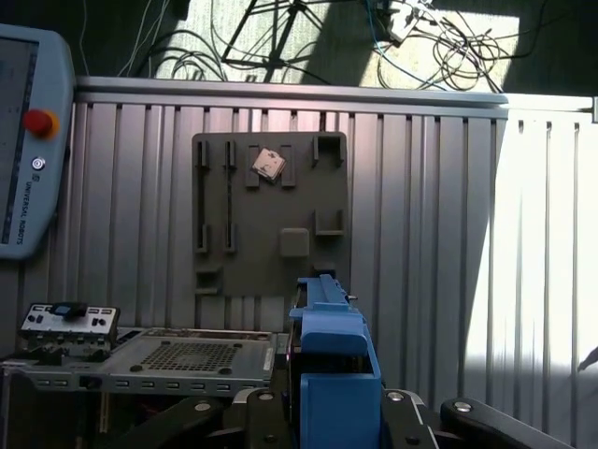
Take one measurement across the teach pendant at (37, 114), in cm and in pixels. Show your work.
Physical size ≈ 27.9 cm
Endpoints: (37, 29), (37, 247)
Size in pixels = 247 − 29 = 218 px
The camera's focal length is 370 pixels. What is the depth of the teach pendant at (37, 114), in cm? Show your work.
Depth = focal length × physical size ÷ size in pixels = 370 × 27.9 ÷ 218 = 47.4 cm
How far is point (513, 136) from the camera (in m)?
0.51
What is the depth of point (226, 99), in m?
0.51
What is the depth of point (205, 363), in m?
0.36
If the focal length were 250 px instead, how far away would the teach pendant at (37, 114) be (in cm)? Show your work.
Depth = focal length × physical size ÷ size in pixels = 250 × 27.9 ÷ 218 = 32.0 cm
